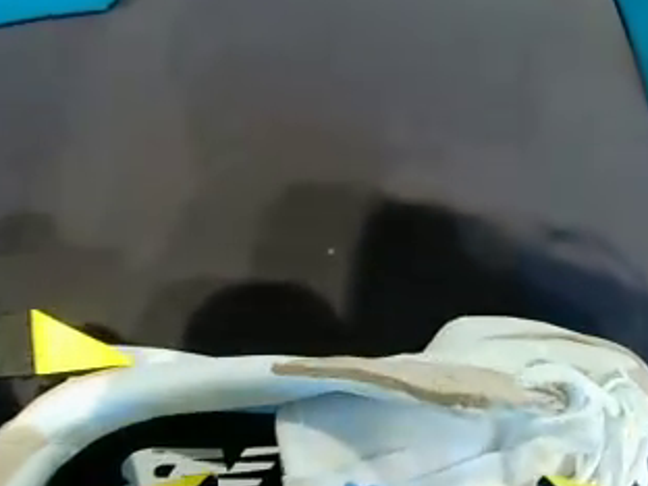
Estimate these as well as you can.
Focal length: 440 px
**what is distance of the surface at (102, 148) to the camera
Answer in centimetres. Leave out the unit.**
19.1

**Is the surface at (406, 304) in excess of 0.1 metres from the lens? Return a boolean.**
true

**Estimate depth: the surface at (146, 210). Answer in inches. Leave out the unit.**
7.4

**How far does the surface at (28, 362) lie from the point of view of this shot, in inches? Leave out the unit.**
4.3

